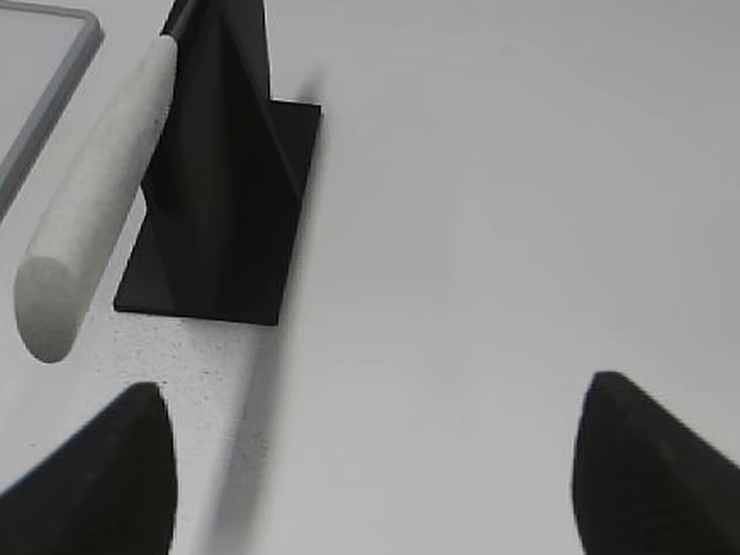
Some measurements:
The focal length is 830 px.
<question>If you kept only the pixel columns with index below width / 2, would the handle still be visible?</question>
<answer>Yes</answer>
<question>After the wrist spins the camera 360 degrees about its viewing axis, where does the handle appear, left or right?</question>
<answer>Left</answer>
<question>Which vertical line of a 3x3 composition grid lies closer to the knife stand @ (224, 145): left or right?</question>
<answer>Left</answer>
